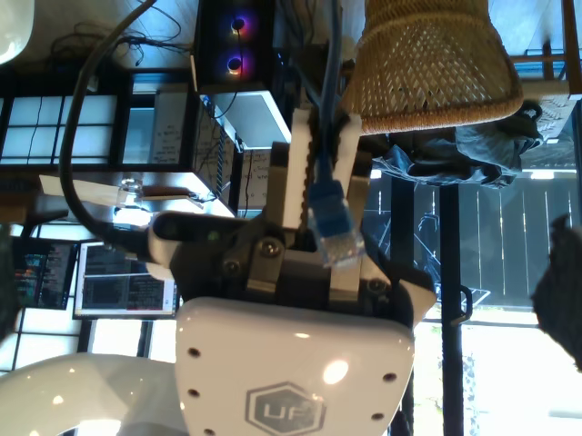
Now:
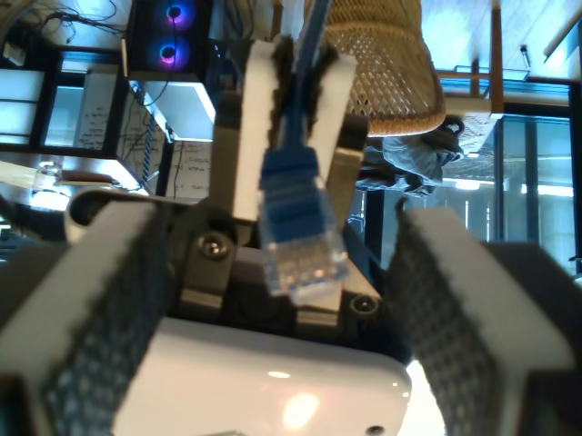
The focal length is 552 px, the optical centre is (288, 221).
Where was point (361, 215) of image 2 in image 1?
[434, 213]
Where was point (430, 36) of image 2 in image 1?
[497, 22]
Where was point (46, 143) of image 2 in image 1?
[124, 162]
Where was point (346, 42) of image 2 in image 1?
[412, 34]
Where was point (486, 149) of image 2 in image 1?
[564, 135]
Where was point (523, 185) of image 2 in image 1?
out of view
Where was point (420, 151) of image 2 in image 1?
[497, 139]
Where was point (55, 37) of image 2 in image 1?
[125, 61]
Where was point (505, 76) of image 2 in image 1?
[580, 56]
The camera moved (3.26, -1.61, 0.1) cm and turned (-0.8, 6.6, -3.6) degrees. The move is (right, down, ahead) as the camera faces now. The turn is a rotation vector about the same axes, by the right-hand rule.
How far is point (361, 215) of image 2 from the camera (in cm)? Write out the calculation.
Match in image 1: (434, 213)
Lens distortion: small
Without the rotation = (434, 213) rotated by (0.8, -6.6, 3.6) degrees = (368, 213)
Disparity in x = 368 - 361 = 7 px, too small to triangulate
Depth: about 273.9 cm
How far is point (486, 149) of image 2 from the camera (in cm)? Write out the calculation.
Match in image 1: (564, 135)
Lens distortion: small
Without the rotation = (564, 135) rotated by (0.8, -6.6, 3.6) degrees = (494, 146)
Disparity in x = 494 - 486 = 8 px, too small to triangulate
Depth: about 284.4 cm
